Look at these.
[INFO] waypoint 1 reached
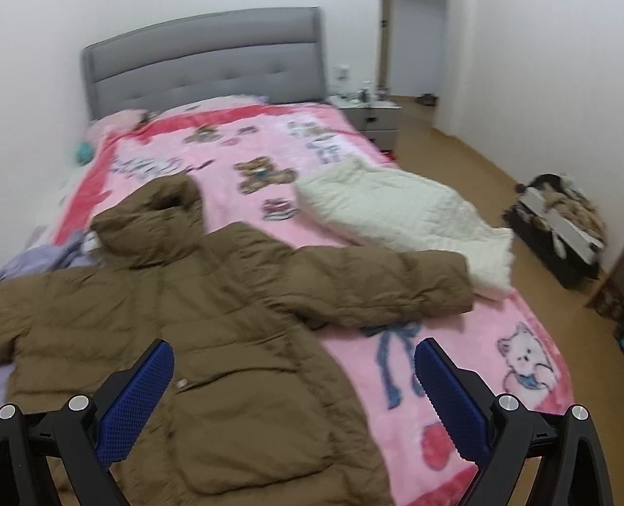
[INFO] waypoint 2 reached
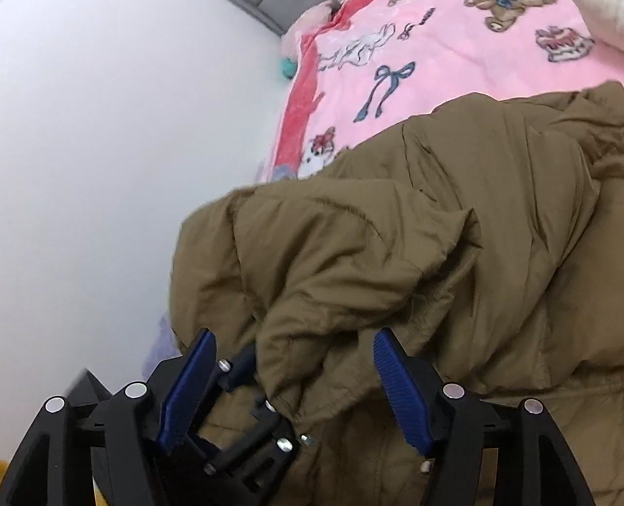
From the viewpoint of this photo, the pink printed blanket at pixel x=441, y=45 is 1.4 feet away.
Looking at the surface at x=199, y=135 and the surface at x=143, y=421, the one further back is the surface at x=199, y=135.
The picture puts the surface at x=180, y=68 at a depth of 3.0 feet.
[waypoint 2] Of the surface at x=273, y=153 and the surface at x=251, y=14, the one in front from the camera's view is the surface at x=273, y=153.
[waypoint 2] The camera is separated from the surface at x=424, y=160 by 0.7 feet.
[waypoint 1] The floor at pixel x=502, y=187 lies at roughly 6.6 feet from the camera.
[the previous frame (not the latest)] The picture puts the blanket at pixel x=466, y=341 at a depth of 1.6 feet.
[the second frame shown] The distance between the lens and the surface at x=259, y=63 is 4.0 feet.
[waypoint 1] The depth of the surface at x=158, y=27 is 3.9 feet.
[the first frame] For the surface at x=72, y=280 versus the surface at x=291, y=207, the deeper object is the surface at x=291, y=207.
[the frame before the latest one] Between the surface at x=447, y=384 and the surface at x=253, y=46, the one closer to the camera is the surface at x=447, y=384.
